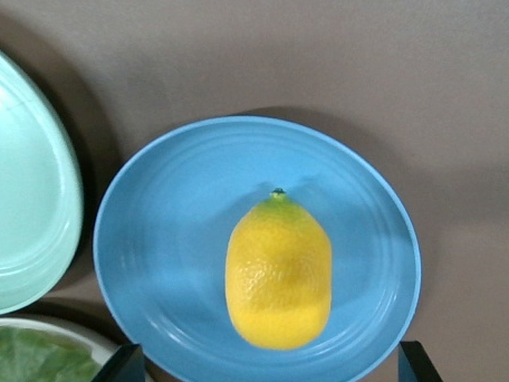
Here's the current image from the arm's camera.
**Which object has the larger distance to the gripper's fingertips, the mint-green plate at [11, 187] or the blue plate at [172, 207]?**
The mint-green plate

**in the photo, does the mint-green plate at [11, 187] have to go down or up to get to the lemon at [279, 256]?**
Down

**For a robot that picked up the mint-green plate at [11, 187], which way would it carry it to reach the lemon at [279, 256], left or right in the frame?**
Right

